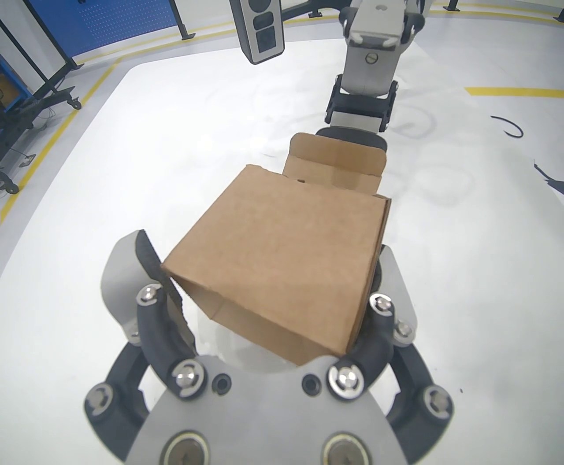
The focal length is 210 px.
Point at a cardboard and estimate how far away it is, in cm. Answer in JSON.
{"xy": [279, 262], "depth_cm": 9.1}
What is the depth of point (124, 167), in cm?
26.5
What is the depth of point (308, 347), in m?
0.08
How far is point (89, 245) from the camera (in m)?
0.21
